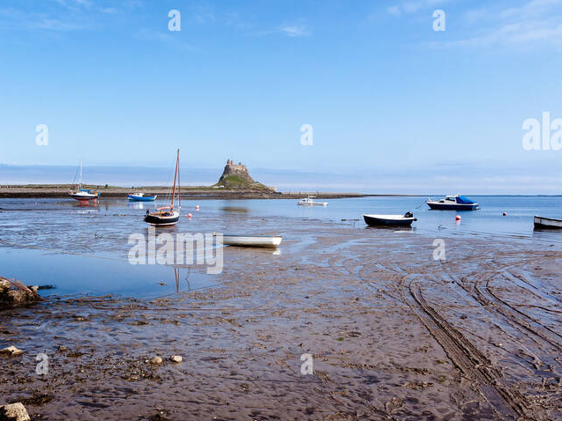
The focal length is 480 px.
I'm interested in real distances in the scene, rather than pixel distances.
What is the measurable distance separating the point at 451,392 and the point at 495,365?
2.82m

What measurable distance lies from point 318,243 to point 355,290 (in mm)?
20601

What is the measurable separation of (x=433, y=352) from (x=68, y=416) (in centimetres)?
975

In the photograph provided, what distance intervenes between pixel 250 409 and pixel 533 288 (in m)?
20.2

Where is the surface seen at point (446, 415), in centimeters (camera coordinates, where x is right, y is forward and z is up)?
(303, 935, -389)

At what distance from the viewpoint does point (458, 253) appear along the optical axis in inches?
1551

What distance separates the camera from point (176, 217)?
53505 millimetres

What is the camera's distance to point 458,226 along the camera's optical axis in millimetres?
70235

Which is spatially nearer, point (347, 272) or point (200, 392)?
point (200, 392)

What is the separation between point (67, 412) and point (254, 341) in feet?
21.0

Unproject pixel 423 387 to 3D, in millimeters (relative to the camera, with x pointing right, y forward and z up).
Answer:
(2977, 10684, -3867)

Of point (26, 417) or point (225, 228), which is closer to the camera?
point (26, 417)

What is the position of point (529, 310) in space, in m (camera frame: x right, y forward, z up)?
(8.93, 19.85, -3.93)

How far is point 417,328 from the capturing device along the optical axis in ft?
52.5

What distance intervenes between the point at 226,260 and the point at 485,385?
20.2 metres

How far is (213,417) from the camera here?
8.09 metres

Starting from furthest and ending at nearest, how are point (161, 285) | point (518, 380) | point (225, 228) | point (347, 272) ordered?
point (225, 228), point (347, 272), point (161, 285), point (518, 380)

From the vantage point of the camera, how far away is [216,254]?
32013 millimetres

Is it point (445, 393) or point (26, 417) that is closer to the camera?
point (26, 417)

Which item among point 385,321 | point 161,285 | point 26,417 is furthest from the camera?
point 161,285

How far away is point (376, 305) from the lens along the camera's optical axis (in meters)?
19.3

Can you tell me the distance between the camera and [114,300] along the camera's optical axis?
678 inches

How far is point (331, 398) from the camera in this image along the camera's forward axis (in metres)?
9.53
